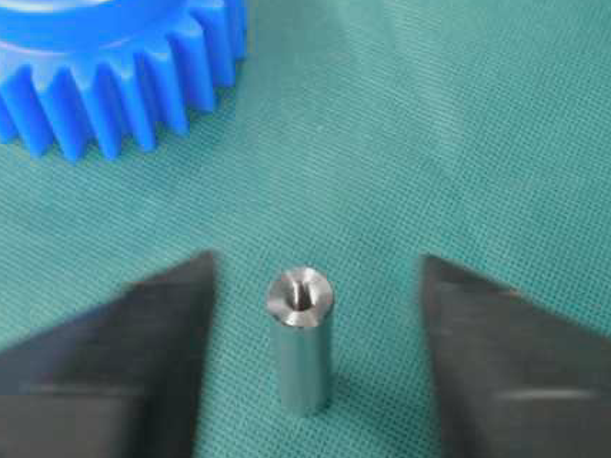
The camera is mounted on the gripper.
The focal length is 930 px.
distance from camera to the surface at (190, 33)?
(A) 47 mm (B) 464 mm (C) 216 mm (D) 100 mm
(C) 216 mm
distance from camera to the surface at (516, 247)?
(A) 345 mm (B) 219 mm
(B) 219 mm
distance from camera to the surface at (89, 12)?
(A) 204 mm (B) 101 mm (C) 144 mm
(A) 204 mm
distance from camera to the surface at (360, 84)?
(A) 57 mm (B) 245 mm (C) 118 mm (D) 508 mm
(B) 245 mm
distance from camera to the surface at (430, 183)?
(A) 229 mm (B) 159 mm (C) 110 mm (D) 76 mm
(A) 229 mm
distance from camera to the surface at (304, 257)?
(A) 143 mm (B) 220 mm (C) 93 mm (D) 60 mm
(B) 220 mm
